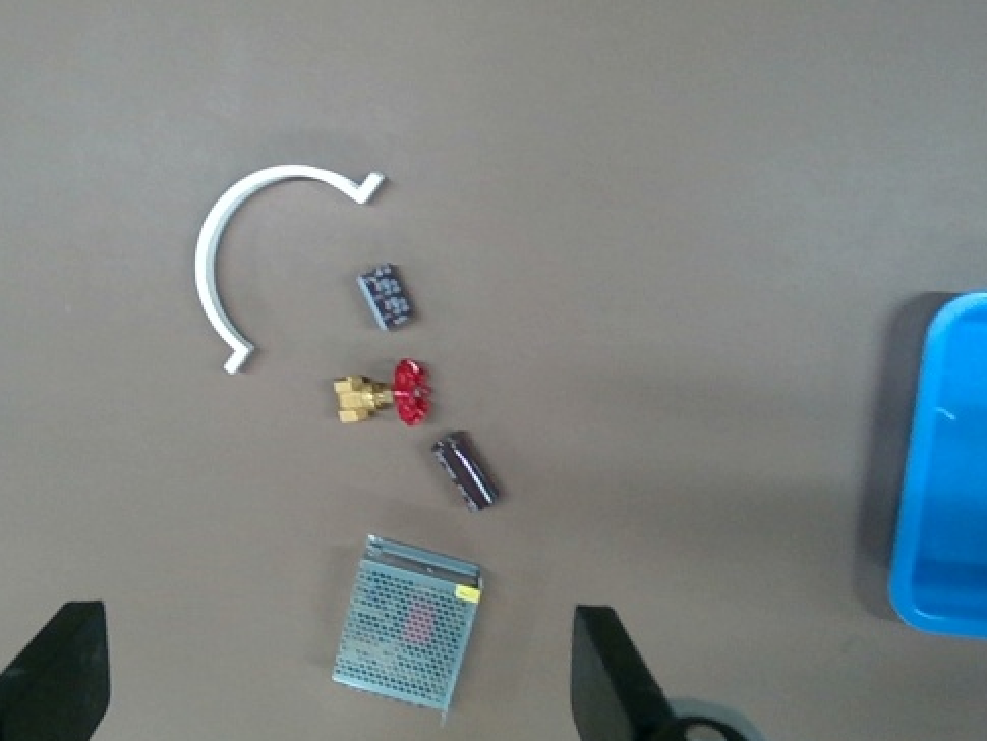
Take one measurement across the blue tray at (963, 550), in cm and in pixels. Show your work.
True size ≈ 26.0 cm
Edges: (961, 296), (961, 634)
Size in pixels = 634 − 296 = 338 px
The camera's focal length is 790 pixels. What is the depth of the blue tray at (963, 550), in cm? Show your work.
Depth = focal length × true size / size in pixels = 790 × 26.0 / 338 = 60.8 cm
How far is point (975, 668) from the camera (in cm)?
63.3
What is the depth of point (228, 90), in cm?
63.5
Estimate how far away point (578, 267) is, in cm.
62.6
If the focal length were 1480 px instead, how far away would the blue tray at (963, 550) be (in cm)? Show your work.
Depth = focal length × true size / size in pixels = 1480 × 26.0 / 338 = 113.8 cm
